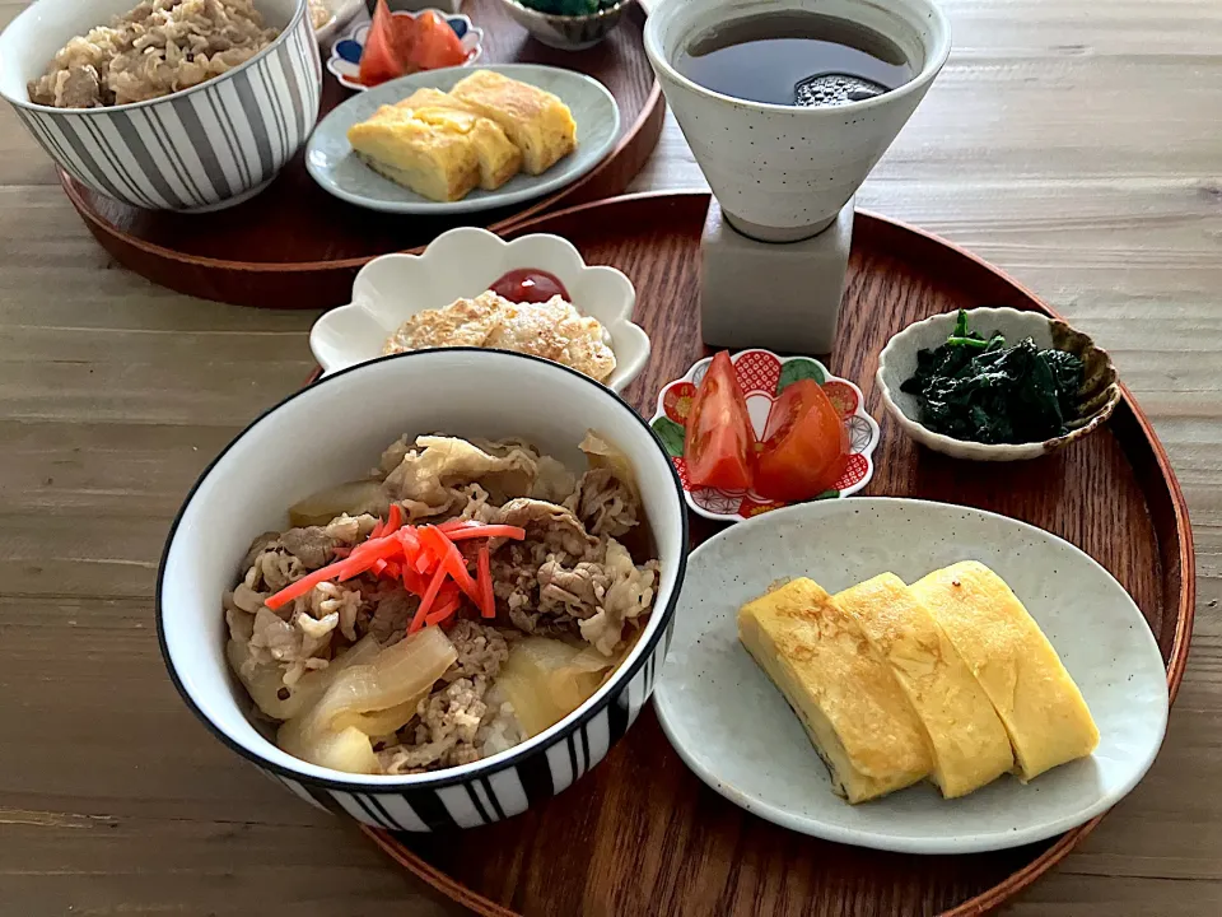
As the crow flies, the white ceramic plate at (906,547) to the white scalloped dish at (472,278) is 8.1 inches.
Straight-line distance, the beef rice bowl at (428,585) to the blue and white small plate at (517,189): 11.3 inches.
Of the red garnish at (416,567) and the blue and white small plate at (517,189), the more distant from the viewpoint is the blue and white small plate.
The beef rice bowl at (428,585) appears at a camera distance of 16.6 inches.
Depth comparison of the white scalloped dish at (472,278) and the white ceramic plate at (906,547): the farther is the white scalloped dish.
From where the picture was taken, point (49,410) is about 23.9 inches away.
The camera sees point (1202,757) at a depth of 18.5 inches.
